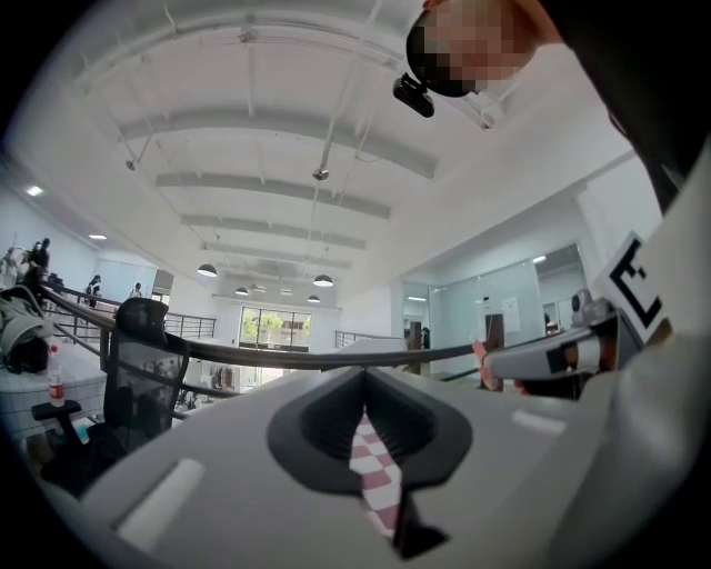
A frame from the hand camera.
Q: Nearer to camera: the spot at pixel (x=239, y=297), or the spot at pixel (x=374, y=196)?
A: The spot at pixel (x=374, y=196).
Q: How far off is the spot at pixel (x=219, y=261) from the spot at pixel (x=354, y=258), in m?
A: ~4.65 metres.
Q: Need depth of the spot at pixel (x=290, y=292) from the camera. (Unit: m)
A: ~5.77 metres.
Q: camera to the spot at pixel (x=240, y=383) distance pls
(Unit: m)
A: ~4.33 metres.
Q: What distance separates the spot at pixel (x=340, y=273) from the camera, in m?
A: ~5.92 metres.
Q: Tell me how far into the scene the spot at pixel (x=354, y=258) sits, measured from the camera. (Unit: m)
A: ~5.36 metres.
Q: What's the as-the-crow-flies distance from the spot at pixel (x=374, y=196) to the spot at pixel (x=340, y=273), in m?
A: ~3.24 metres.
